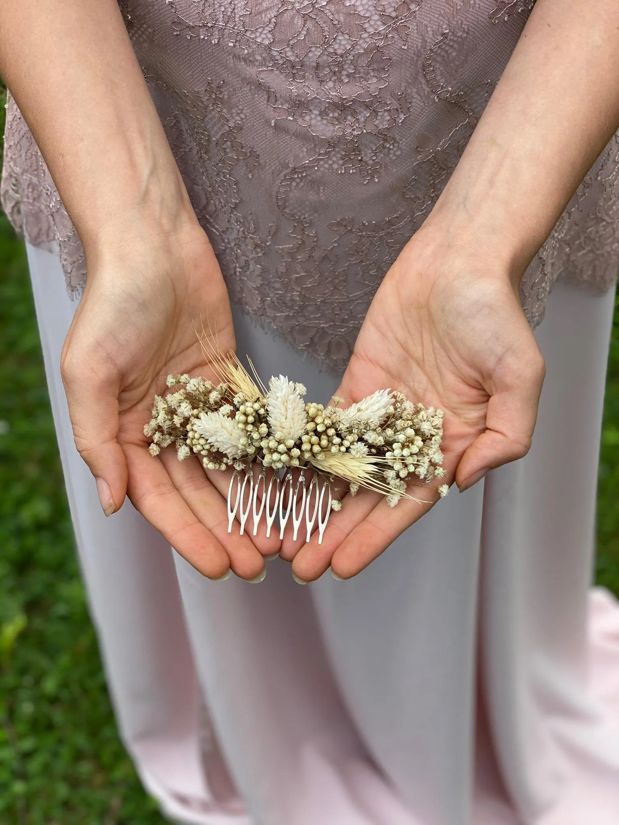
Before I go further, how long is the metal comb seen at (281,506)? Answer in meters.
roughly 0.049 m
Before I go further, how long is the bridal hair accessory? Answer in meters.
roughly 0.138 m
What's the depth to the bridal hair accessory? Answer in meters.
roughly 0.586 m
